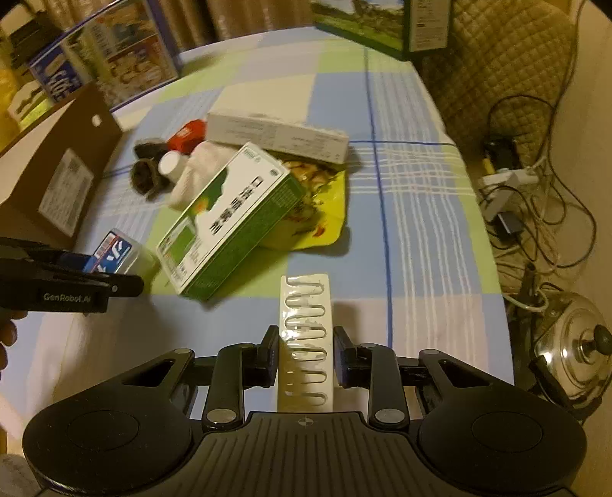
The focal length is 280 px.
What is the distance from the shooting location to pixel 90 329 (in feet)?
0.70

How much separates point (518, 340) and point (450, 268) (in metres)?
0.30

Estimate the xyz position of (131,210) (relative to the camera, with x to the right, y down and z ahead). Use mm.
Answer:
(-200, -46, 286)

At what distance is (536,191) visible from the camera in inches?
22.68

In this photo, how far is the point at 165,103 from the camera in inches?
16.29

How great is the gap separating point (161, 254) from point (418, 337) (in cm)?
20.1

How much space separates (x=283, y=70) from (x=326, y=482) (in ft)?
1.61

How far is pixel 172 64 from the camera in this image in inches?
16.86

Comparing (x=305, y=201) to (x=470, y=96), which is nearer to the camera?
(x=305, y=201)

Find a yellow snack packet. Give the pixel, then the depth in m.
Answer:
(321, 206), 0.234 m

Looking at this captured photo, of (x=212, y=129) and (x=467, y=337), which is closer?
(x=467, y=337)

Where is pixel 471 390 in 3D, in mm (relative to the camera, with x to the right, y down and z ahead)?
(43, 36, 59)

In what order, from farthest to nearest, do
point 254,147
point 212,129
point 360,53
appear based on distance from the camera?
1. point 360,53
2. point 212,129
3. point 254,147

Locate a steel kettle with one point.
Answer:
[575, 364]

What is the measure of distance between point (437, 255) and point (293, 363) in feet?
0.47

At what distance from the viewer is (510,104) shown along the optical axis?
0.52 meters

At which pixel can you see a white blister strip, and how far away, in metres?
(306, 329), 0.130 metres

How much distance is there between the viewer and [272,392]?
0.17 m

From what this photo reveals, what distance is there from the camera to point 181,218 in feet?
0.69

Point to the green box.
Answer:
[229, 222]

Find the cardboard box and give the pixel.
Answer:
(57, 172)

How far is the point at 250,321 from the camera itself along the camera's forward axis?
0.660 ft
